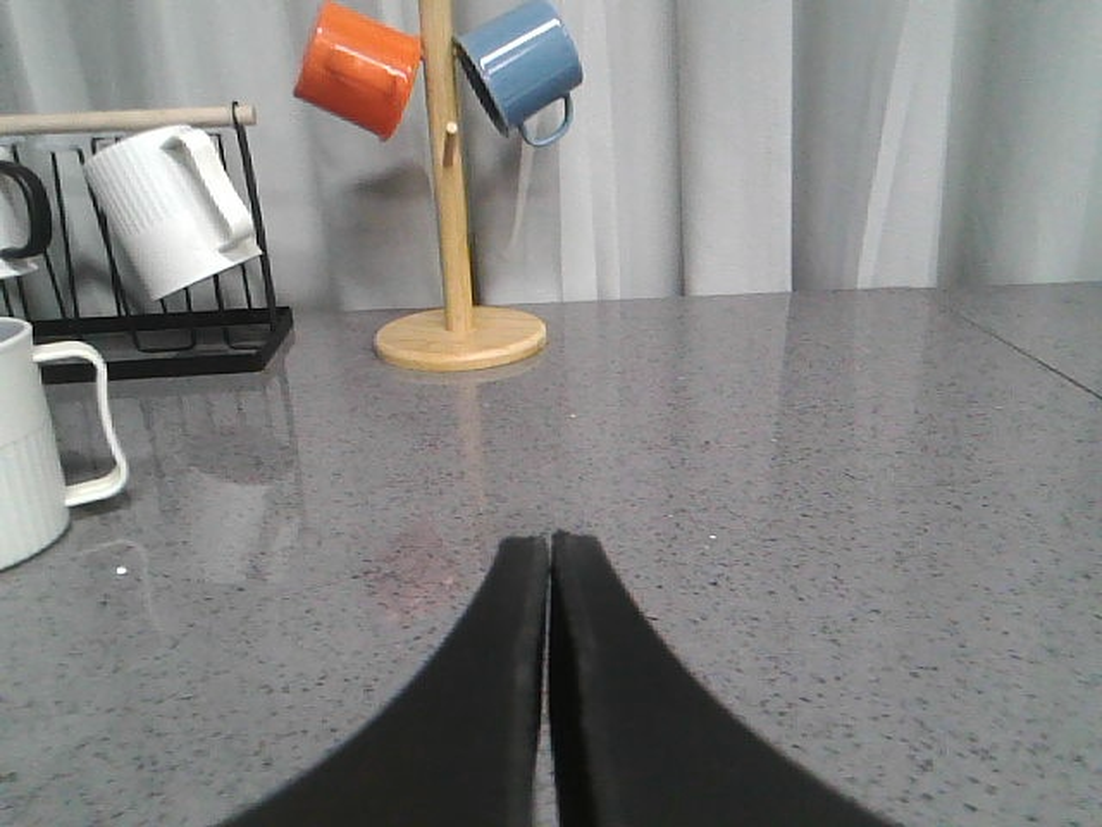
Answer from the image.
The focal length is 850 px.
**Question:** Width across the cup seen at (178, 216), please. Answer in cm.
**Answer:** 8.5cm

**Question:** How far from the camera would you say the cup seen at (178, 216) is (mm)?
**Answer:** 557mm

